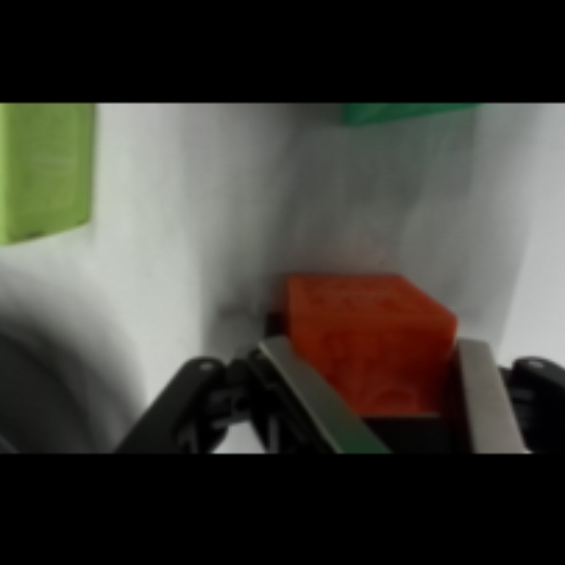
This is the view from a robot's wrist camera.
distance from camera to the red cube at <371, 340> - 109 millimetres
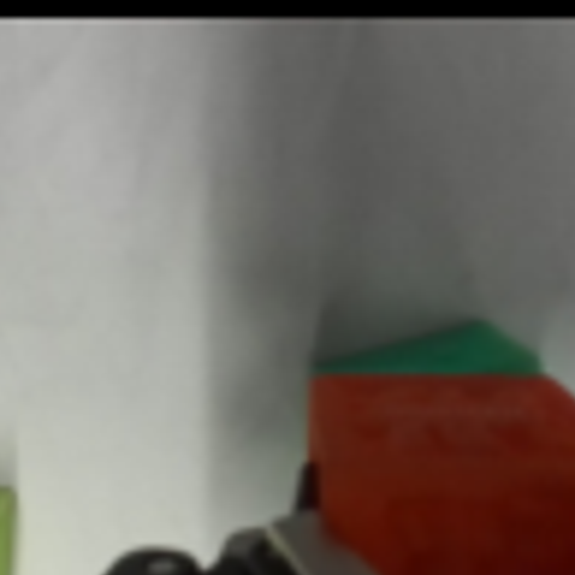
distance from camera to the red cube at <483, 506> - 106 millimetres
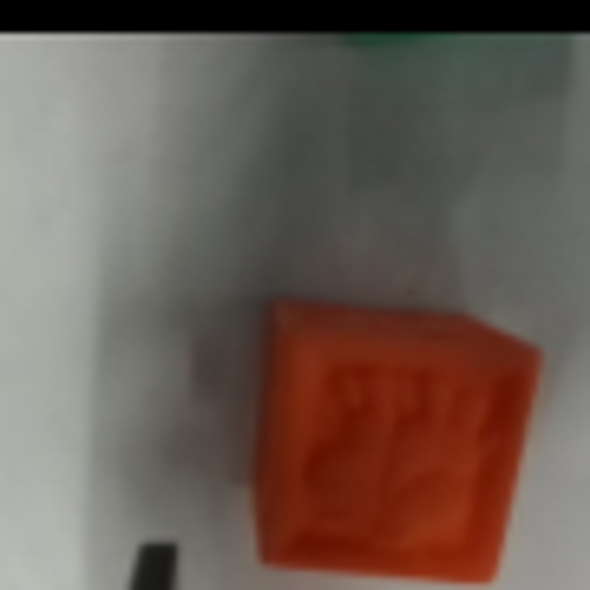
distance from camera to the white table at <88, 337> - 210 millimetres
